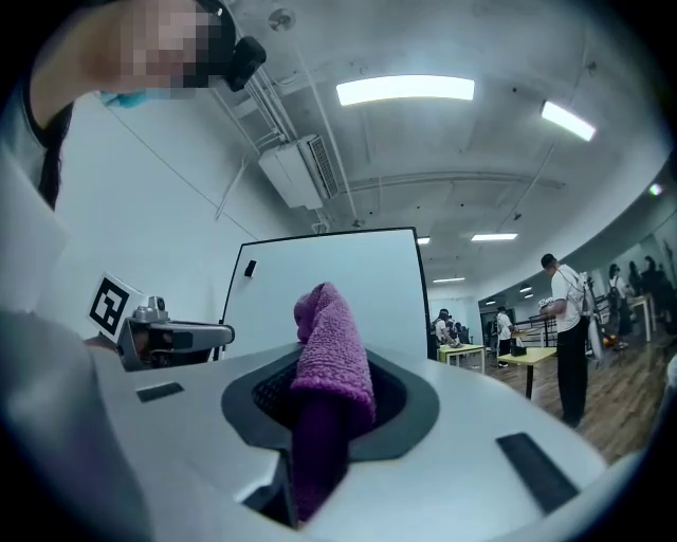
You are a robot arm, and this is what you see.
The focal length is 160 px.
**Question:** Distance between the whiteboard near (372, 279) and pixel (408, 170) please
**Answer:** approx. 2.31 m

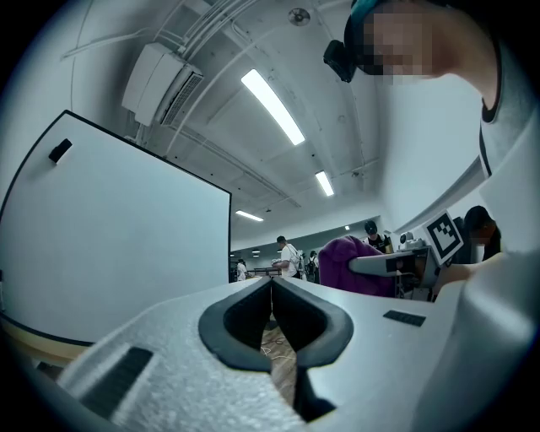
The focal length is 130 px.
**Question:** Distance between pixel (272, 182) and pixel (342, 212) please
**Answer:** approx. 2.68 m

